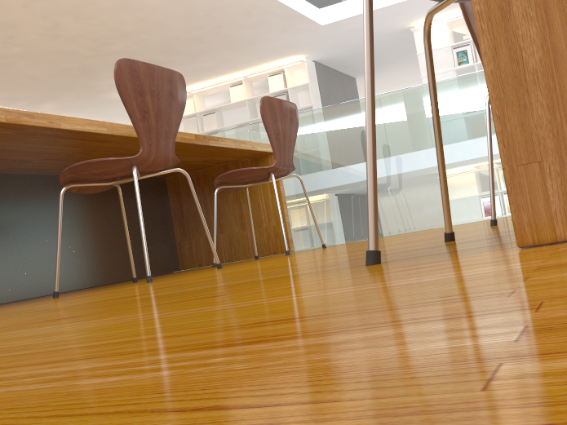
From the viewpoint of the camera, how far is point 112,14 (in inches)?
318

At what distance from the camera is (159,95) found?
92.6 inches

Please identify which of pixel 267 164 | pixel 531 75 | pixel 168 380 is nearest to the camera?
pixel 168 380

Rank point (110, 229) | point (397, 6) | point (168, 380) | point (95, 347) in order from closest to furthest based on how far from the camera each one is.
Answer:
1. point (168, 380)
2. point (95, 347)
3. point (110, 229)
4. point (397, 6)

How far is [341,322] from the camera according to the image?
0.32 metres

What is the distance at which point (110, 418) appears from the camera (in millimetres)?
192

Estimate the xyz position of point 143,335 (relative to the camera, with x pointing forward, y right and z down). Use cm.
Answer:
(42, -8, 7)

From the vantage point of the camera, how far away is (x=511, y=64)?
62cm

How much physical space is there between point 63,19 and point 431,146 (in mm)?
5619

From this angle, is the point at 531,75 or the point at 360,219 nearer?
the point at 531,75

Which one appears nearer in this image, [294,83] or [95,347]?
[95,347]

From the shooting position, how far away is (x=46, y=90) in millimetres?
10352

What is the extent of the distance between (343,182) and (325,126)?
13.1 inches

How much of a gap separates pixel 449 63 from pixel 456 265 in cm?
963

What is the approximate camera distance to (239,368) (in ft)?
0.78

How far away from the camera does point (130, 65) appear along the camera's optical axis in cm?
223

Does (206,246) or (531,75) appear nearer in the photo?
(531,75)

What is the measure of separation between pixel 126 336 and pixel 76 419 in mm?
239

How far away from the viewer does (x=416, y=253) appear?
0.94m

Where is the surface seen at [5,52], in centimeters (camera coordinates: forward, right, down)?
(876, -334, -193)

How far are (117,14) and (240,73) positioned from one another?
312cm

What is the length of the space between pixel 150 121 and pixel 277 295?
6.00 ft

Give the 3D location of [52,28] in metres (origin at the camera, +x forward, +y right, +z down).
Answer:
(8.27, -2.63, -2.09)
